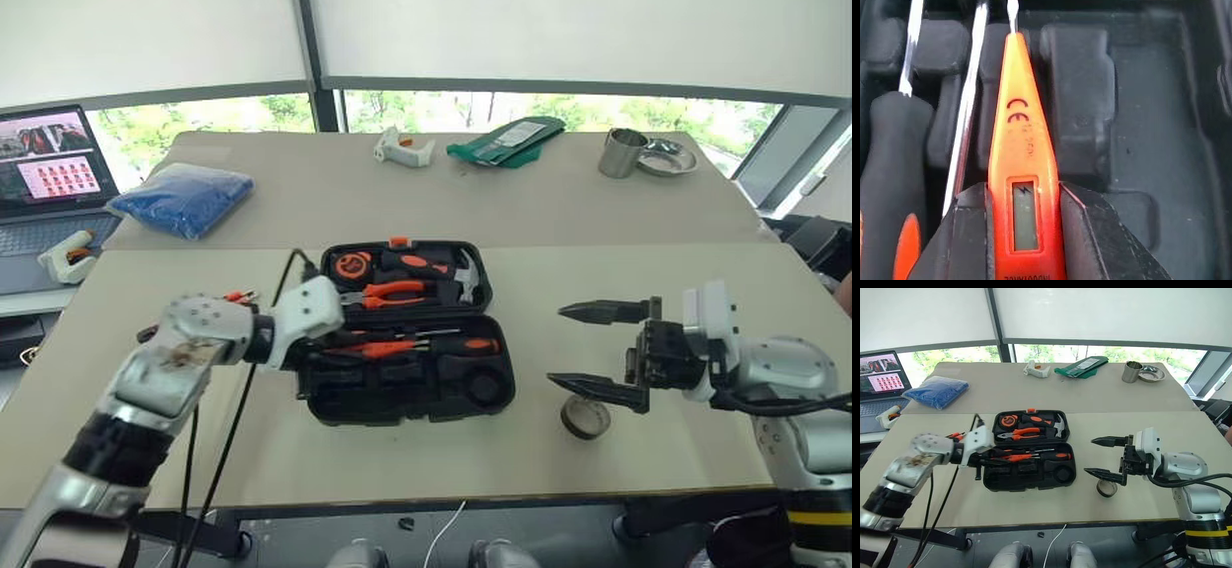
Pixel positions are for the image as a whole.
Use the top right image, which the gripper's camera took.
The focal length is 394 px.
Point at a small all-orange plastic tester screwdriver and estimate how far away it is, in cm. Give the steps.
Location: (1023, 235)
Edge pixels: (992, 199), (1059, 198)
Span in pixels = sqrt((1059 - 992)**2 + (199 - 198)**2) = 67 px
Actual span ~ 1.5 cm
Depth = focal length * actual span / span in pixels = 394 * 1.5 / 67 = 8.8 cm
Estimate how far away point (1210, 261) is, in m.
0.113
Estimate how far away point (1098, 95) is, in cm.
11.3
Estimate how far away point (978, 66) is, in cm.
12.3
